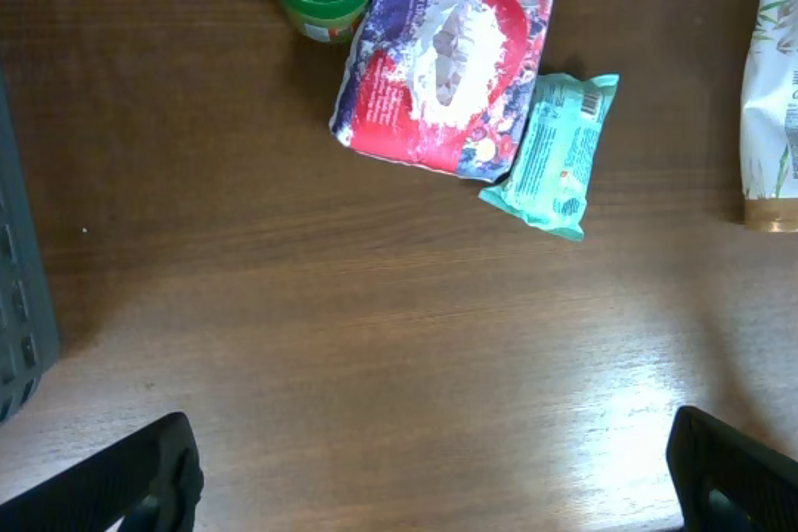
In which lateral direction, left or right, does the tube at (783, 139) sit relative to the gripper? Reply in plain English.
To bring the tool in line with the tube at (783, 139), nudge it right.
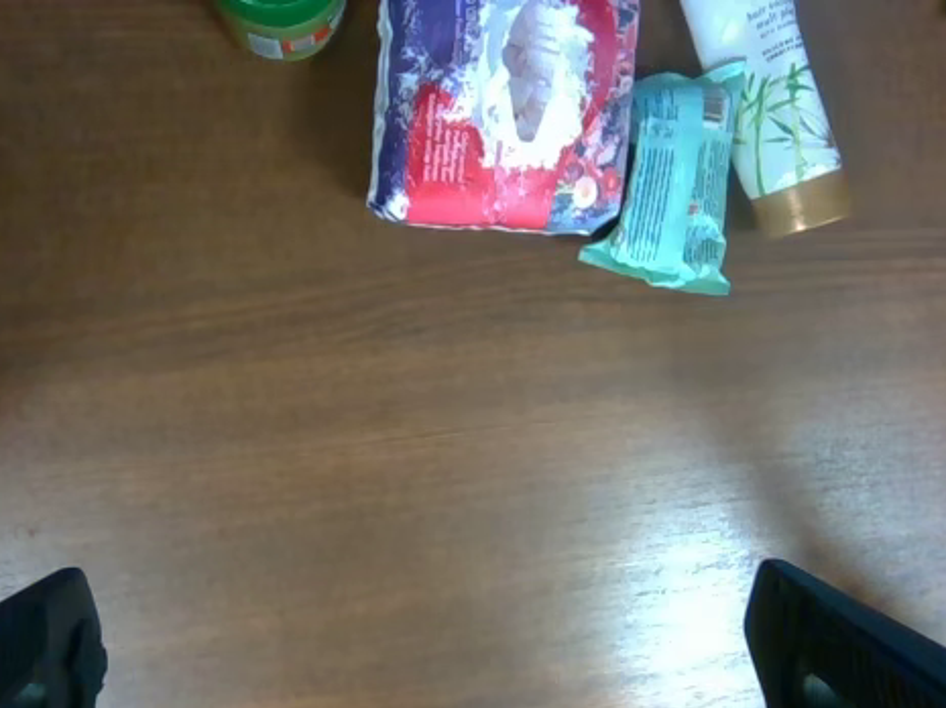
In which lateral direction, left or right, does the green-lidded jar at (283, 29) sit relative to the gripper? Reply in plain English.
To bring the tool in line with the green-lidded jar at (283, 29), nudge it left.
